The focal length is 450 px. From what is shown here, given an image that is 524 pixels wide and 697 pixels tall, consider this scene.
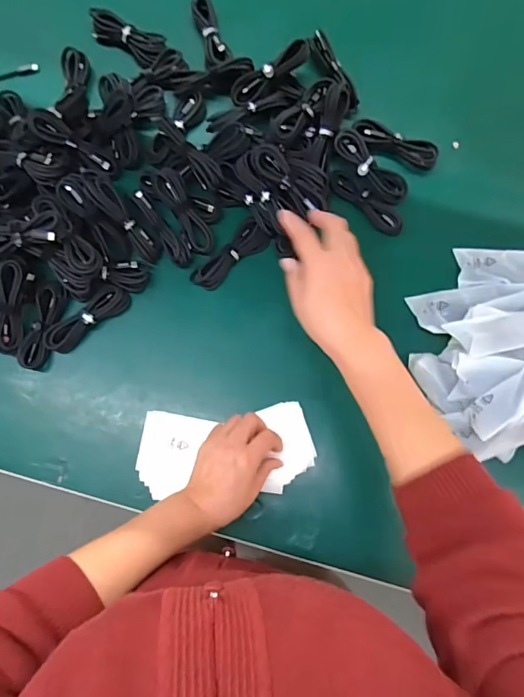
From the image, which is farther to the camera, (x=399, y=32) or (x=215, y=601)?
(x=399, y=32)

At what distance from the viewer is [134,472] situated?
0.515 m

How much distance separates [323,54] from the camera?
0.607 metres

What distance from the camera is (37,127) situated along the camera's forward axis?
1.781ft

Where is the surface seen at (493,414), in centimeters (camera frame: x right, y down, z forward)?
(24.0, 6.9, 46.8)

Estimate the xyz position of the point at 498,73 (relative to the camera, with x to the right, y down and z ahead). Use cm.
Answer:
(39.9, -46.3, 79.4)

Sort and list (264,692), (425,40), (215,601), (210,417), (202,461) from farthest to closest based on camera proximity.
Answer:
(425,40) → (210,417) → (202,461) → (215,601) → (264,692)

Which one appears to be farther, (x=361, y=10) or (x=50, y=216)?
(x=361, y=10)

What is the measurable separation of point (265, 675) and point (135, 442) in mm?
357

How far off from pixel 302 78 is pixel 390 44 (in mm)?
368

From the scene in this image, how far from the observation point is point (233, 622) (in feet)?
0.767

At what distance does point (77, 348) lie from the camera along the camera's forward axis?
21.85 inches

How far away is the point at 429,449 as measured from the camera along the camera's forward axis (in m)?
0.363

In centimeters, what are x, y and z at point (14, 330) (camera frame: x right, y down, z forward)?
(-30.5, -2.1, 54.2)

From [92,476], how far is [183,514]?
165 millimetres

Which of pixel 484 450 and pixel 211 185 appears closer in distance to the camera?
pixel 484 450

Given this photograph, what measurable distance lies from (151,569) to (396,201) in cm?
50.9

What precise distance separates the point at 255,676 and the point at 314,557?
0.994 ft

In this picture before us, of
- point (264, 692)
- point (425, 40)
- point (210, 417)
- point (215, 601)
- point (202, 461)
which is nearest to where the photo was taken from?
point (264, 692)

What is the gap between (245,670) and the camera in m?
0.210

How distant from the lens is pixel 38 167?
536 millimetres

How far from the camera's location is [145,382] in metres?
0.553

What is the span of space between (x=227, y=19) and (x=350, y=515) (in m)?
0.886
